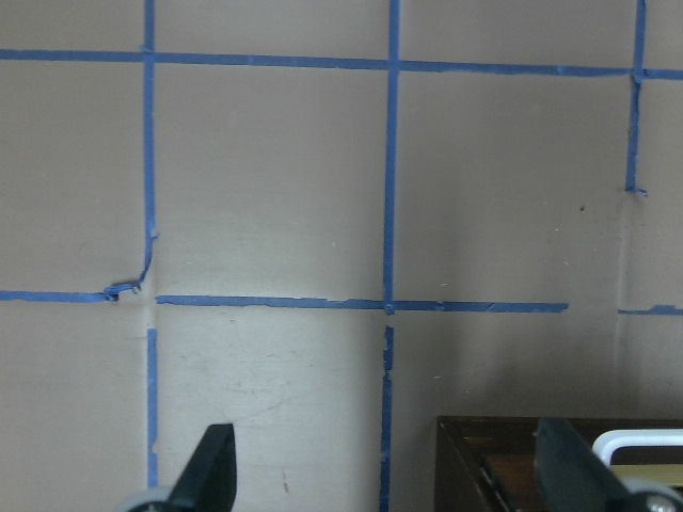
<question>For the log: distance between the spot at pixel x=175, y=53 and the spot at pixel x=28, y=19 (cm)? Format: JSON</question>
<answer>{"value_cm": 14.6}</answer>
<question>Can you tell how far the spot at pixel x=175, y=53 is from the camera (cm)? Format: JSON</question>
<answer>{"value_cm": 48.4}</answer>
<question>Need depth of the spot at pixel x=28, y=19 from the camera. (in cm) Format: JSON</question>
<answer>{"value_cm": 47.9}</answer>
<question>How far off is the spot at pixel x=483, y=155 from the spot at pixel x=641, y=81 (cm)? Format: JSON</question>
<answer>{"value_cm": 17.5}</answer>
